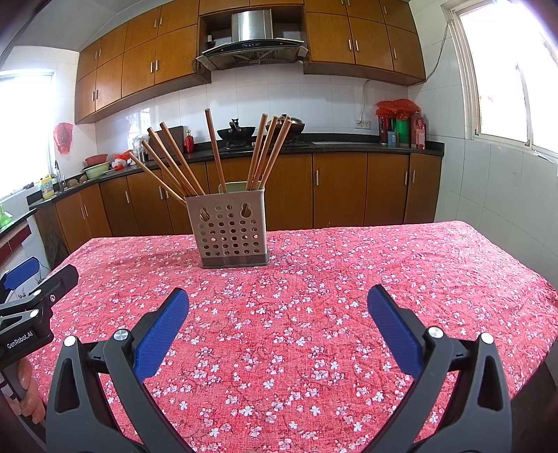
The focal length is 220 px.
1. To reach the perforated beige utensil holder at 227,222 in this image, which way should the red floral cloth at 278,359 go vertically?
Up.
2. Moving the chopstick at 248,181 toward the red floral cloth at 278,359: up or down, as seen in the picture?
Down.
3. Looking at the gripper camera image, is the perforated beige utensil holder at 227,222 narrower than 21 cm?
Yep.
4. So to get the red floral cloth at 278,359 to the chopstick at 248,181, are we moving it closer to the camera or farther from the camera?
Farther.
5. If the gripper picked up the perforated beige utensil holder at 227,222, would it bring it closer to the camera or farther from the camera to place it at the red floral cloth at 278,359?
Closer.
